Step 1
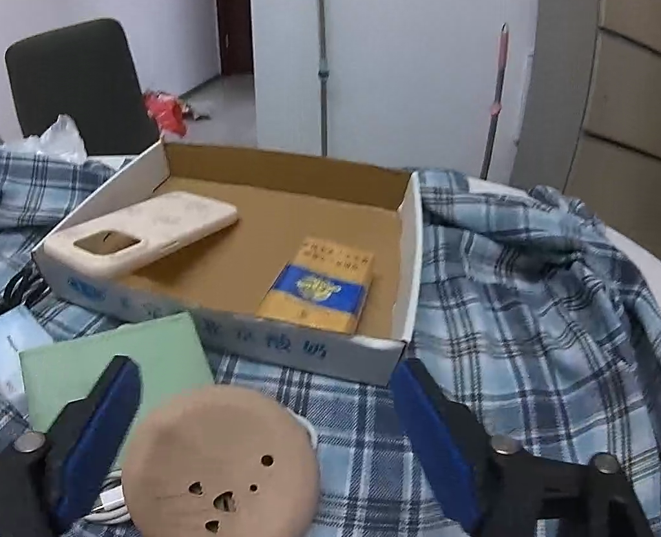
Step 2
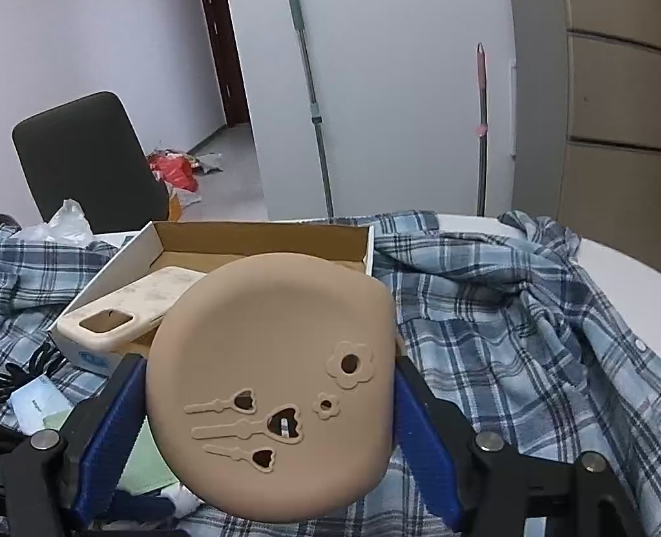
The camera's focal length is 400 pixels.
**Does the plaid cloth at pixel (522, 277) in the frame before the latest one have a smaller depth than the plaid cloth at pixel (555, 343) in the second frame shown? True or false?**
false

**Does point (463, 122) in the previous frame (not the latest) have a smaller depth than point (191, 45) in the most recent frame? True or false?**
true

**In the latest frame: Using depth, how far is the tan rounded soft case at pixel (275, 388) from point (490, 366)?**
21.1 cm

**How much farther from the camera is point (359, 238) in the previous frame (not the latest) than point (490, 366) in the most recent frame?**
5.0 cm

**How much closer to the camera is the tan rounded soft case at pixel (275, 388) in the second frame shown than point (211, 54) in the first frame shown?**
336.2 cm

